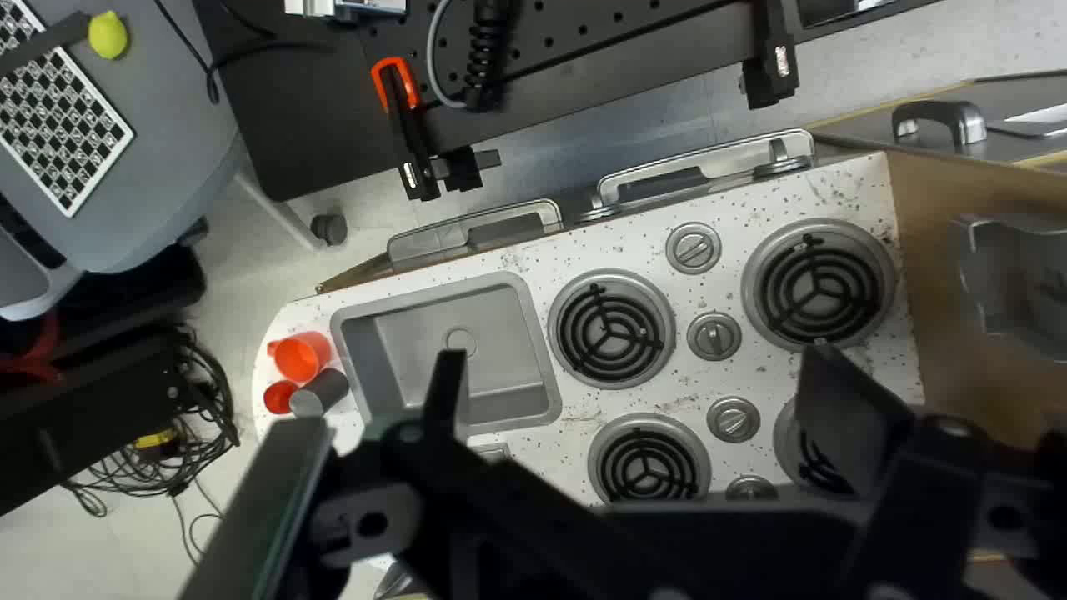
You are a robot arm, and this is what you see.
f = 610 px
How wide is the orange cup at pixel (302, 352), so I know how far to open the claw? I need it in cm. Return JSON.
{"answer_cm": 6.5}
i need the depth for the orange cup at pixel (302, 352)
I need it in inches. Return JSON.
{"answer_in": 27.8}
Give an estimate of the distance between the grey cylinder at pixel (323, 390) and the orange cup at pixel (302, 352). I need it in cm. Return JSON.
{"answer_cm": 5.1}
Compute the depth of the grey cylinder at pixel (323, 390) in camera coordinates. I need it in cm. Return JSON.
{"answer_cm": 69.8}
